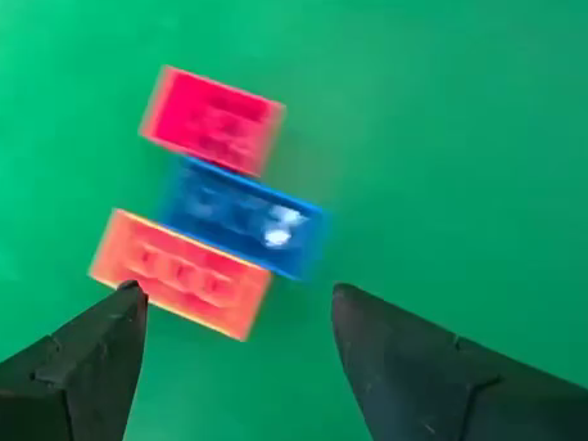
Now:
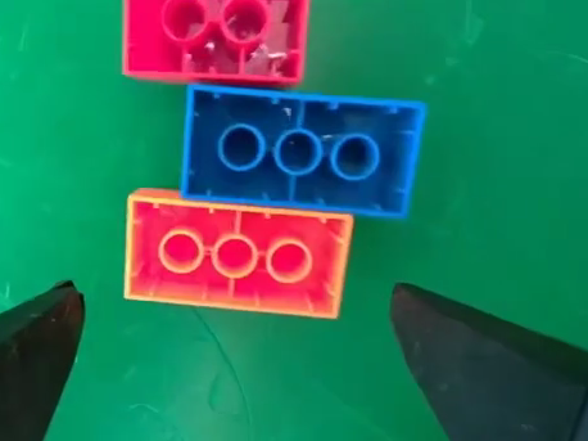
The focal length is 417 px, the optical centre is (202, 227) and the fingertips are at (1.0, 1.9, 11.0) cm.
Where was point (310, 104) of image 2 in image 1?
[255, 190]
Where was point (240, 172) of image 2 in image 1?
[201, 220]
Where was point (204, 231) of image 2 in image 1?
[166, 252]
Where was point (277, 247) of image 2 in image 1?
[214, 278]
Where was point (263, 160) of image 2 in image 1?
[214, 214]
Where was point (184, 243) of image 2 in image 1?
[149, 255]
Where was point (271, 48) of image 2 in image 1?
[242, 149]
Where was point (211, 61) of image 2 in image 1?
[200, 145]
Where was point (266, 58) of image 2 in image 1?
[237, 154]
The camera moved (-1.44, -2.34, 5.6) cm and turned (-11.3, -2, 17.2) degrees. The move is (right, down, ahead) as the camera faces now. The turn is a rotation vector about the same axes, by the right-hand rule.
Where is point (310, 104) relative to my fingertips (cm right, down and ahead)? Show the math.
In image 1: (255, 190)
Lens distortion: small
Without the rotation = (255, 190) rotated by (11.3, 2, -17.2) degrees = (246, 88)
Shift in x = 246 − 310 = -64 px
Pixels from centre = 246 − 202 = 44 px
Depth = (focal length × move right − pixels from centre × move ahead) / shift = (417 × (-1.44) − 44 × 5.6) / (-64) = (-600.48 − 246.4) / (-64) = -846.88 / (-64) = 13.2 cm
Right of the camera = (x − centre x) × depth / focal length = (310 − 202) × 13.2 / 417 = 3.4 cm
Down from the camera = (y − centre y) × depth / focal length = (104 − 227) × 13.2 / 417 = -3.9 cm
From the fingertips = (right, down, depth) − fingertips = (3.4, -3.9, 13.2) − (1.0, 1.9, 11.0) = (2.4, -5.8, 2.2) cm
Between the fingers? no
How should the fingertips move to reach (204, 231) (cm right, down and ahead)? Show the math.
In image 1: (166, 252)
Lens distortion: small
Without the rotation = (166, 252) rotated by (11.3, 2, -17.2) degrees = (177, 178)
Shift in y = 178 − 231 = -53 px
Pixels from centre = 178 − 227 = -49 px
Depth = (focal length × move down − pixels from centre × move ahead) / shift = (417 × (-2.34) − (-49) × 5.6) / (-53) = (-975.78 − (-274.4)) / (-53) = -701.38 / (-53) = 13.2 cm
Right of the camera = (x − centre x) × depth / focal length = (204 − 202) × 13.2 / 417 = 0.1 cm
Down from the camera = (y − centre y) × depth / focal length = (231 − 227) × 13.2 / 417 = 0.1 cm
From the fingertips = (right, down, depth) − fingertips = (0.1, 0.1, 13.2) − (1.0, 1.9, 11.0) = (-0.9, -1.8, 2.2) cm
Between the fingers? no
